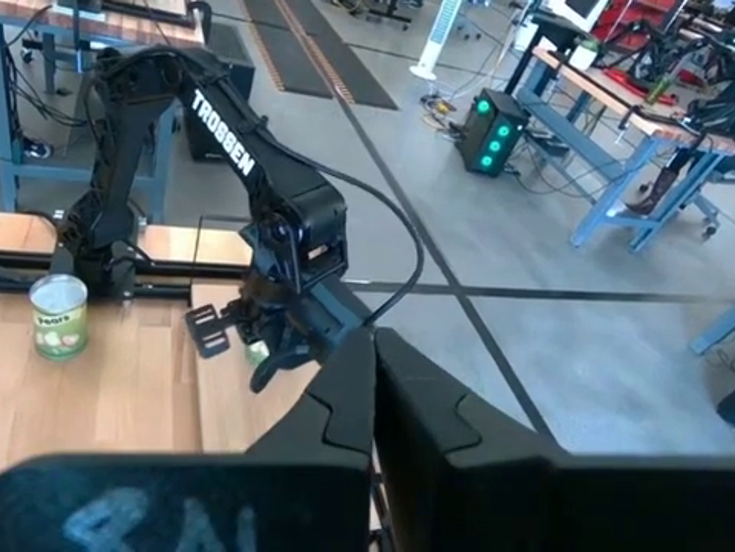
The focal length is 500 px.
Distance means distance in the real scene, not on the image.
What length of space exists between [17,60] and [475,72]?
4471mm

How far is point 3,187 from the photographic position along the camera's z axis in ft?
6.064

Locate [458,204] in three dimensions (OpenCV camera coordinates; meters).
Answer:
(0.611, -0.486, 3.446)

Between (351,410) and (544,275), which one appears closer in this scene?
(351,410)

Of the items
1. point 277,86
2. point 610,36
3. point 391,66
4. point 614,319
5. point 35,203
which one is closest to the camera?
point 35,203

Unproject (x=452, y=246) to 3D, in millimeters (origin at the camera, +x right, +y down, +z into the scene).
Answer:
(492, -177, 2984)

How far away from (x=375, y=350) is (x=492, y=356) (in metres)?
2.338

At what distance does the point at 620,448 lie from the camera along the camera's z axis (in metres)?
2.152

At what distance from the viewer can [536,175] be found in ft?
13.847

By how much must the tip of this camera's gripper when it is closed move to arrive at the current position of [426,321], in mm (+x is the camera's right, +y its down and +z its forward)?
(271, 194, 2263)

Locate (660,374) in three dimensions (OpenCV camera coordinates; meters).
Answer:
(1.487, 0.504, 2.669)

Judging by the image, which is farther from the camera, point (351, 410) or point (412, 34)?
point (412, 34)

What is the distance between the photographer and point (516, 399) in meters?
2.166

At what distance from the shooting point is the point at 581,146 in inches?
138.95

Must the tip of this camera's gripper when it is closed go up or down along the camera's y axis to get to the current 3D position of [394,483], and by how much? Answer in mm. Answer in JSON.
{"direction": "down", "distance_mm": 18}

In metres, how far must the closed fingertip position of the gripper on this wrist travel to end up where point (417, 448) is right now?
0.039

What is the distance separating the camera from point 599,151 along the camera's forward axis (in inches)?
135.15

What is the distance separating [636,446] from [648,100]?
2210 mm

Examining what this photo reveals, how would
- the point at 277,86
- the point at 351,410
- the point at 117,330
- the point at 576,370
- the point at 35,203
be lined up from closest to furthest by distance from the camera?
the point at 351,410, the point at 117,330, the point at 35,203, the point at 576,370, the point at 277,86

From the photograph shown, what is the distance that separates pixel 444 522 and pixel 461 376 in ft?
7.110

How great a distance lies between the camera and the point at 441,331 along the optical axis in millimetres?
2352

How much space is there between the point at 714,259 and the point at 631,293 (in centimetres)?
137.7

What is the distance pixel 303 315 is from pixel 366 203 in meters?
2.652

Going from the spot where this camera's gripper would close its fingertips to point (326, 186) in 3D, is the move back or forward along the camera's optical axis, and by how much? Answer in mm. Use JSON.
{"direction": "forward", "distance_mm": 347}

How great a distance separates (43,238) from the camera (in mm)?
794

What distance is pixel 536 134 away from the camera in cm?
425.6

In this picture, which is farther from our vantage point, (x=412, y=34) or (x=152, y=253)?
(x=412, y=34)
